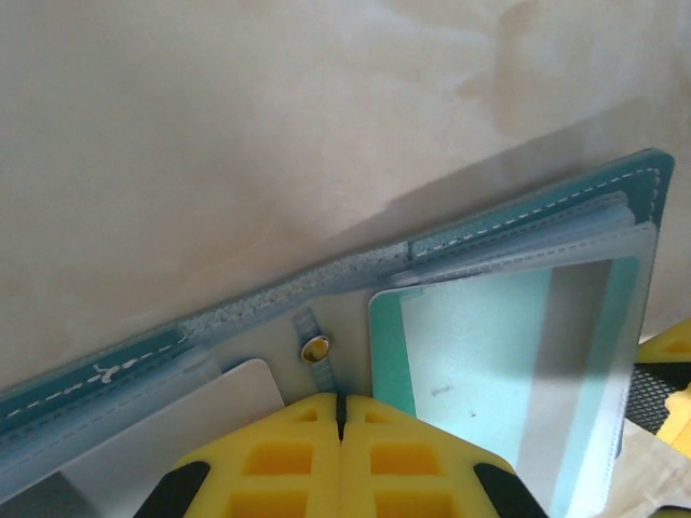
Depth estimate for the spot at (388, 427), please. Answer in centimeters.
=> 7.5 cm
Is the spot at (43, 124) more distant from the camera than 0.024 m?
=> yes
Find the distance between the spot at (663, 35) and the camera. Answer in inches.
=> 3.4 in
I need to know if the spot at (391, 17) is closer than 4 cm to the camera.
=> no
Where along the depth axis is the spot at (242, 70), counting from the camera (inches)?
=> 2.4 in
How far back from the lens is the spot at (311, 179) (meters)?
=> 0.072 m
